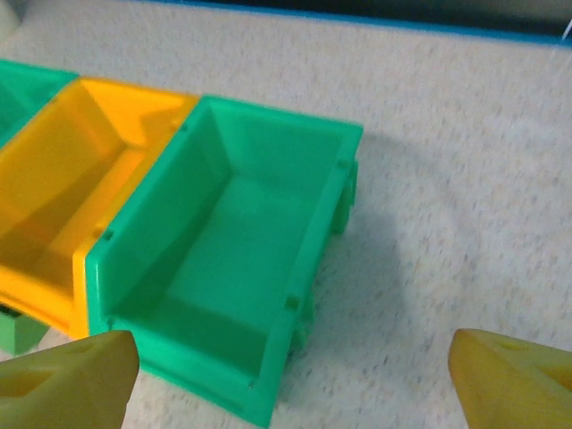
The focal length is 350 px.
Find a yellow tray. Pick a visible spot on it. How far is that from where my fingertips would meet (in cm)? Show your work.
Where the fingertips would meet: at (292, 348), depth ~ 9.3 cm
Yellow tray: at (72, 167), depth ~ 29.0 cm
Forward = object depth - fingertip depth = 29.0 - 9.3 = 19.7 cm
Right of the fingertips ~ -18.0 cm
Down from the fingertips ~ -7.7 cm
Total distance = sqrt(forward**2 + right**2 + down**2) = sqrt(19.7**2 + (-18.0)**2 + (-7.7)**2) = 27.8 cm
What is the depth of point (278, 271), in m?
0.259
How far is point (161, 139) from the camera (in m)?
0.237
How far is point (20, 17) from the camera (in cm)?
52.6
